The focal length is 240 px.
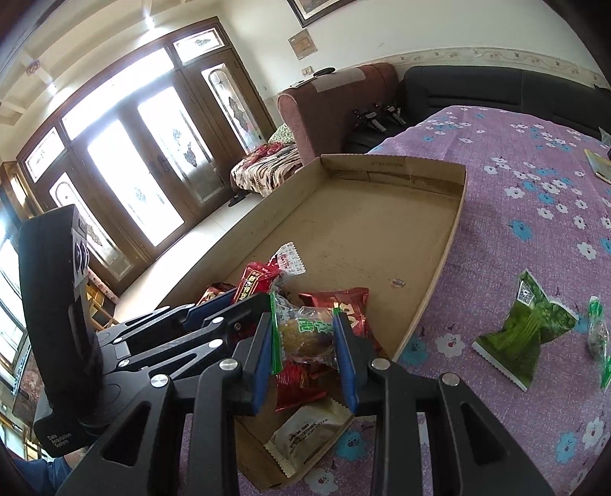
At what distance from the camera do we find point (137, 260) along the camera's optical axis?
247.3cm

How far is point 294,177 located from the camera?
29.7 cm

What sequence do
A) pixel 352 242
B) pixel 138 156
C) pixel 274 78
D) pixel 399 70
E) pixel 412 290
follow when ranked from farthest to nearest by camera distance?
pixel 274 78, pixel 138 156, pixel 399 70, pixel 352 242, pixel 412 290

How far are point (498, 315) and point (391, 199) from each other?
170mm

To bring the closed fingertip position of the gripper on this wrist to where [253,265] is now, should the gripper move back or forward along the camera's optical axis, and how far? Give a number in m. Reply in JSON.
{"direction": "forward", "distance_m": 0.052}

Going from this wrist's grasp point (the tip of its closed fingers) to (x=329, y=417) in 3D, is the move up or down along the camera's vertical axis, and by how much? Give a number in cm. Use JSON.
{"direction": "down", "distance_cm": 5.1}

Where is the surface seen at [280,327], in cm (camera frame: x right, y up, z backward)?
(-1.2, -3.6, -11.7)

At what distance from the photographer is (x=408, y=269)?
0.18 metres

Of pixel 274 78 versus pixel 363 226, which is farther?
pixel 274 78

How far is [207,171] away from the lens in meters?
2.72

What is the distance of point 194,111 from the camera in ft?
7.53

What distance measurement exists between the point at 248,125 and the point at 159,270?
86.92 inches

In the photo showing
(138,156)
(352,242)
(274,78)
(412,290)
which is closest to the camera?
(412,290)

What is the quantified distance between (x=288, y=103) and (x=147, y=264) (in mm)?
2630

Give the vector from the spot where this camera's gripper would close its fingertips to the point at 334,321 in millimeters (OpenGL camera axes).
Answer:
(14, 4, 13)

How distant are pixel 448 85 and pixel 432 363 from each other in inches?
61.86

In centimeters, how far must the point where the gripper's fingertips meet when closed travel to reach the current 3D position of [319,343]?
1.7

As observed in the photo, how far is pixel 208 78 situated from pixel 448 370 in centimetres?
345.2

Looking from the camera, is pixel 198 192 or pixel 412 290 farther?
pixel 198 192

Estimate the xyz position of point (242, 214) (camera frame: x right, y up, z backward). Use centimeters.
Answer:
(-66.4, 46.4, -239.7)

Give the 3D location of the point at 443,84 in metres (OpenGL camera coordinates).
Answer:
(0.842, 1.056, -0.939)

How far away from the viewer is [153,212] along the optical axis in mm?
2446

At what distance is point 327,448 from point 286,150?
224.1cm

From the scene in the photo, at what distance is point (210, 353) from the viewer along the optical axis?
0.305ft

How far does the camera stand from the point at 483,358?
0.351 ft

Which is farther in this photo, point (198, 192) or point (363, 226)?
point (198, 192)

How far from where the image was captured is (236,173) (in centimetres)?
235.4
